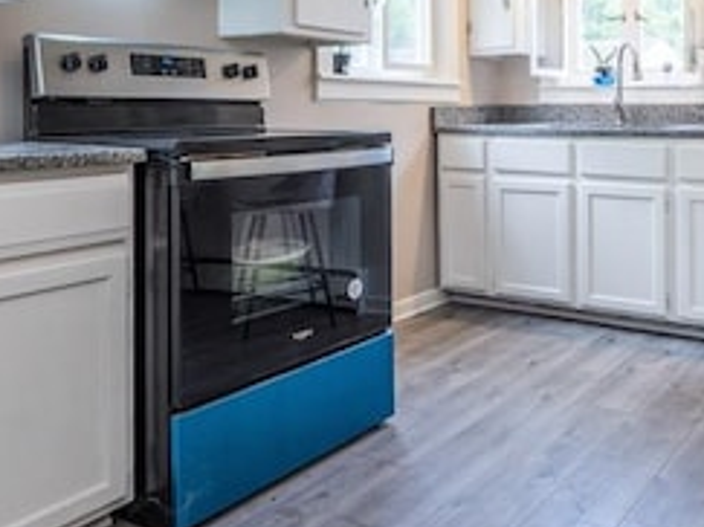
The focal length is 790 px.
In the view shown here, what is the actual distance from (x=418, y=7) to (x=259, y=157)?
7.19 ft

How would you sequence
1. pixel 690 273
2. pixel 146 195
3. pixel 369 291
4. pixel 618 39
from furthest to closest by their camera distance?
1. pixel 618 39
2. pixel 690 273
3. pixel 369 291
4. pixel 146 195

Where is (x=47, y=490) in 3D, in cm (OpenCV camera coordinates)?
(-60, 46, 191)

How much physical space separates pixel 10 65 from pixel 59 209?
0.69 meters

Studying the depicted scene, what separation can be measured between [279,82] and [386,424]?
1360mm

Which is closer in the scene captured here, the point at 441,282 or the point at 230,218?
the point at 230,218

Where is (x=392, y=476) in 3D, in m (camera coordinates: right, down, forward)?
(0.13, 0.57, 2.26)

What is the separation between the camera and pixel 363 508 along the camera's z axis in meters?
2.10

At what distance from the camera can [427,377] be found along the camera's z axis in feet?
9.92

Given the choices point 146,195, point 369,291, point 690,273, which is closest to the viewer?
point 146,195

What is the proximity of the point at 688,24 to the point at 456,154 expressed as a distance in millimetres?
1334

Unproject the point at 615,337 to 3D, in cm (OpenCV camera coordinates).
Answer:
(116, 32, 337)

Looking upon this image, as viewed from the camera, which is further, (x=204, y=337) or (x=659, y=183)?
(x=659, y=183)

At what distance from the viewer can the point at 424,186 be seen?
3942 millimetres

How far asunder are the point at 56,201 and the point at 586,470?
1.47 meters

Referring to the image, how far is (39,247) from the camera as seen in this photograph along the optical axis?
72.0 inches

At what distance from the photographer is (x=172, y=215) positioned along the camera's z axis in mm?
1956

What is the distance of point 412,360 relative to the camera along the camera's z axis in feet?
10.6

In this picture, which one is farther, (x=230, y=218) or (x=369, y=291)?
(x=369, y=291)

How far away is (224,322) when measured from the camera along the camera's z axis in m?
2.11

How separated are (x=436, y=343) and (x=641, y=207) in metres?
1.06

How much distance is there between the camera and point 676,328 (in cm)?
328

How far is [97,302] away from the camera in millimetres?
1951
